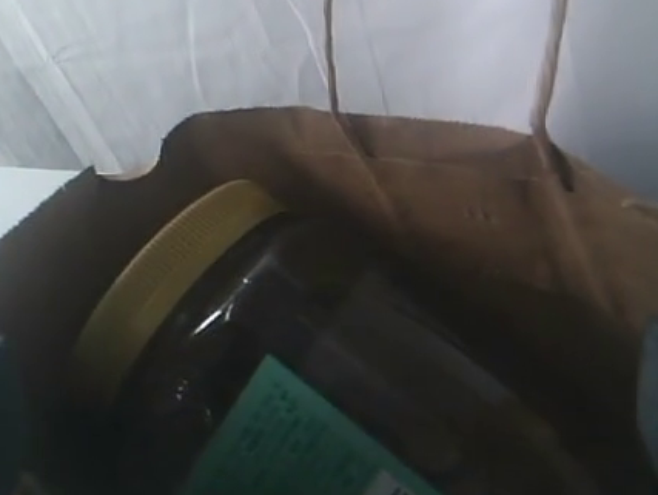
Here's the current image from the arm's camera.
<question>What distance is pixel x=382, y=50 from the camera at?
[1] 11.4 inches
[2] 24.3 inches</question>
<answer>[2]</answer>
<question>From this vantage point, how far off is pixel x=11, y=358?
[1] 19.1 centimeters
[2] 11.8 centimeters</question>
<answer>[2]</answer>
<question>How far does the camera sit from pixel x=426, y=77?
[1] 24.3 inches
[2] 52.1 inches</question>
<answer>[1]</answer>
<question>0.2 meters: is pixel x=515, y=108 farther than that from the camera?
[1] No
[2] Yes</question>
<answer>[2]</answer>
